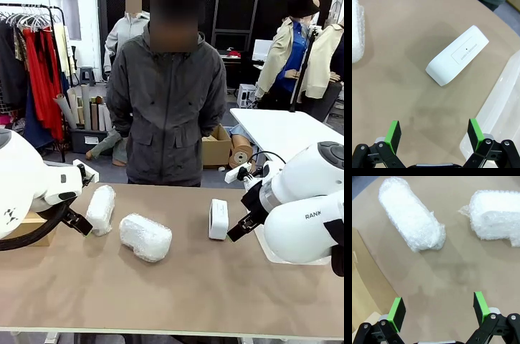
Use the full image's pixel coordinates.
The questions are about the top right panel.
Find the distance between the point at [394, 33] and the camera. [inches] 10.9
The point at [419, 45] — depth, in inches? 11.1
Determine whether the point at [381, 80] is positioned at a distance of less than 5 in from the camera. No.
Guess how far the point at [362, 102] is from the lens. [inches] 9.4
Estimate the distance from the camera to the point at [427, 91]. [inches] 10.6
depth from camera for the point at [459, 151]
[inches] 10.2
